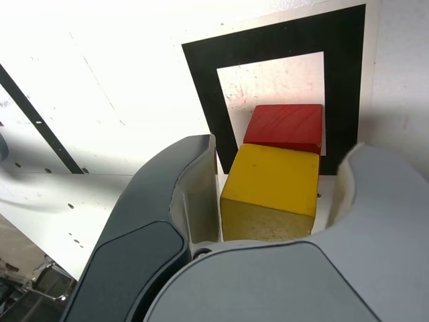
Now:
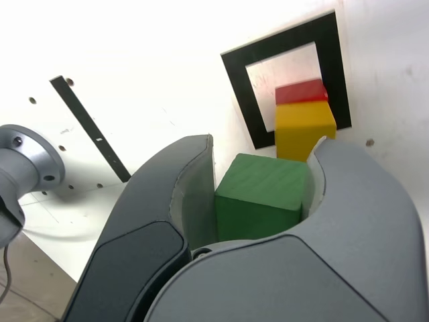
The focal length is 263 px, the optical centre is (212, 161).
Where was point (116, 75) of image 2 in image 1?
[45, 48]
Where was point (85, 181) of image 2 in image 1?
[31, 162]
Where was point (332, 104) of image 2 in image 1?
[332, 139]
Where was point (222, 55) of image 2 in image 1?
[183, 45]
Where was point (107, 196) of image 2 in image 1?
[58, 183]
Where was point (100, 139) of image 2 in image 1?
[39, 122]
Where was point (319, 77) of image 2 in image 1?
[321, 103]
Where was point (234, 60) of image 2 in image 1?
[200, 55]
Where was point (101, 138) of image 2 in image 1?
[41, 121]
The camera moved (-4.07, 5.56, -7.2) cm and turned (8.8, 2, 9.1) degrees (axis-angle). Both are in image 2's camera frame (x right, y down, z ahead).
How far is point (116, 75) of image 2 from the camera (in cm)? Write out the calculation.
Same point in image 1: (45, 48)
Lens distortion: small
Without the rotation = (45, 48) rotated by (-8.8, -2, -9.1) degrees = (27, 118)
Shift in x = 27 - 116 = -89 px
Pixels from centre = 27 - 212 = -185 px
Depth = (focal length × move right - pixels from centre × move ahead) / shift = (263 × (-4.07) - (-185) × (-7.2)) / (-89) = (-1070.41 - 1332) / (-89) = -2402.41 / (-89) = 27.0 cm
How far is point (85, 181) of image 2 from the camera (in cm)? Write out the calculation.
Same point in image 1: (31, 162)
Lens distortion: small
Without the rotation = (31, 162) rotated by (-8.8, -2, -9.1) degrees = (19, 234)
Shift in x = 19 - 85 = -66 px
Pixels from centre = 19 - 212 = -193 px
Depth = (focal length × move right - pixels from centre × move ahead) / shift = (263 × (-4.07) - (-193) × (-7.2)) / (-66) = (-1070.41 - 1389.6) / (-66) = -2460.01 / (-66) = 37.3 cm
